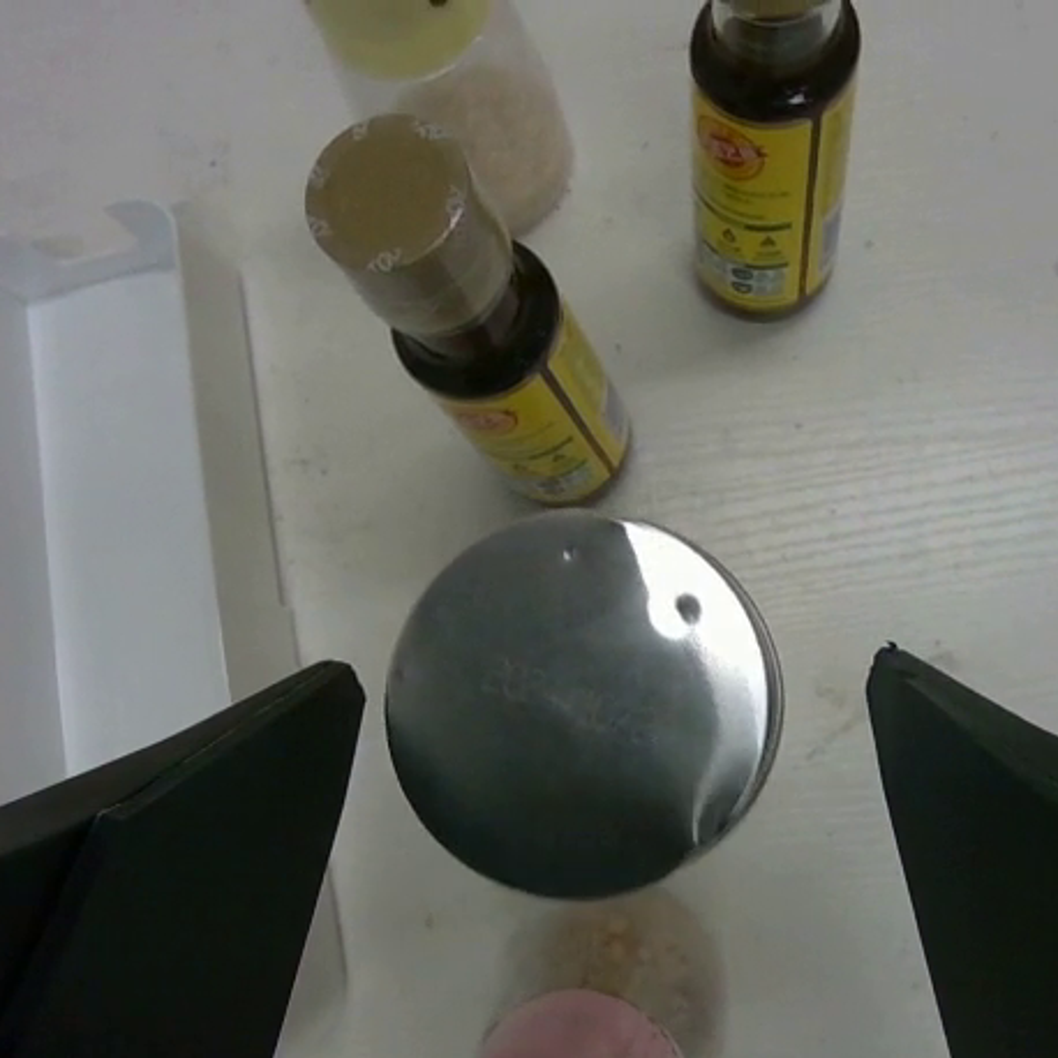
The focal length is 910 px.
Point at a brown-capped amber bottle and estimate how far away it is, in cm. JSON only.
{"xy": [772, 63], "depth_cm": 18.4}
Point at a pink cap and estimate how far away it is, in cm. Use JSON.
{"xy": [578, 1049], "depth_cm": 17.0}
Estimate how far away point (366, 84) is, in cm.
23.8
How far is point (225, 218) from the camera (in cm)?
31.9
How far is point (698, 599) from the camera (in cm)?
13.2
